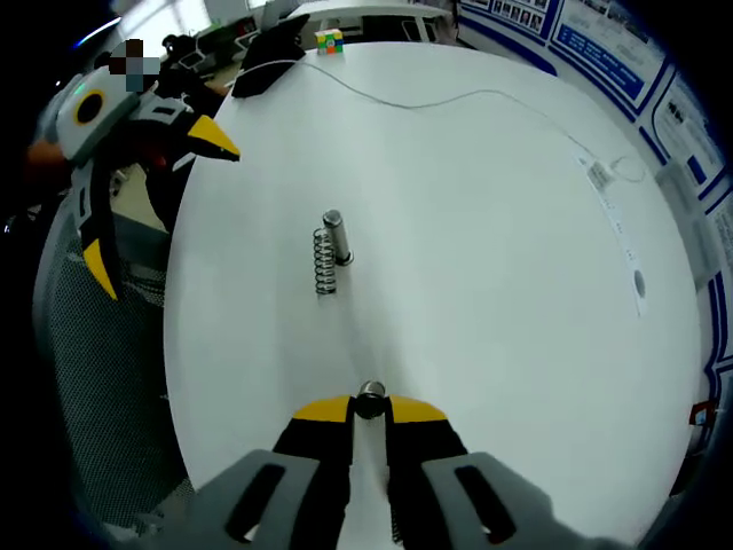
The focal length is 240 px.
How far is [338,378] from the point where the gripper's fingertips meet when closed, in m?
0.047

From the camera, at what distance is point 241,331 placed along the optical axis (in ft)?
0.570

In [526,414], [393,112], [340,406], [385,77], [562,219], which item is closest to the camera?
[340,406]

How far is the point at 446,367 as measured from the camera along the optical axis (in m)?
0.164

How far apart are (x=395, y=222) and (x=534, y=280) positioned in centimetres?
13.6

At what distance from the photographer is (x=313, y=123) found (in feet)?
0.815

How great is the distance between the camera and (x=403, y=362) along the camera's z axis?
0.166m

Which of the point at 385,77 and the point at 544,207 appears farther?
the point at 385,77

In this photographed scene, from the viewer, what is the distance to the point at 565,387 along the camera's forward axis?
0.151 meters

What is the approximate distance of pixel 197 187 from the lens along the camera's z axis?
226mm

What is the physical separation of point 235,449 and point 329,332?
0.135m

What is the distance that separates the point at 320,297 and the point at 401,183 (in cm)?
12.8

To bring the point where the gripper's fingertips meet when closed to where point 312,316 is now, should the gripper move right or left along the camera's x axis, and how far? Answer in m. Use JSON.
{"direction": "left", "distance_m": 0.048}

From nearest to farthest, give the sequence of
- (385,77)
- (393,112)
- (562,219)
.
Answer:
(562,219)
(393,112)
(385,77)

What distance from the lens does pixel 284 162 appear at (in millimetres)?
227

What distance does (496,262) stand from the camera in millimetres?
187

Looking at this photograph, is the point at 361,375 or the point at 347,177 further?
the point at 347,177

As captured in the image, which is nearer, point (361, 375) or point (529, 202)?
point (361, 375)

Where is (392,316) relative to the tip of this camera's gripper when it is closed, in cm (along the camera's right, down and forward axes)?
(1.1, -3.7, 5.1)

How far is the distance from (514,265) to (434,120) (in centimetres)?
20.2

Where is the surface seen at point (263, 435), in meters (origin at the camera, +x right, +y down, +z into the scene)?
(-0.084, 0.119, 0.148)

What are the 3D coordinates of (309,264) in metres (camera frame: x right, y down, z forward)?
(-0.049, -0.016, 0.190)

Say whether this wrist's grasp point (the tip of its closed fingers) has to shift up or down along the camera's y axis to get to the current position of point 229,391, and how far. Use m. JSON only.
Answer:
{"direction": "down", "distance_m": 0.026}

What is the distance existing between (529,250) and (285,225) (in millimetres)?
226

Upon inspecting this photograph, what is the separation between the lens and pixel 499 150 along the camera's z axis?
0.231 m

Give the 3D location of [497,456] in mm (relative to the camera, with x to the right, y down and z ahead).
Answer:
(102, 140, 138)

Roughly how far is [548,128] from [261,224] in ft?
1.475
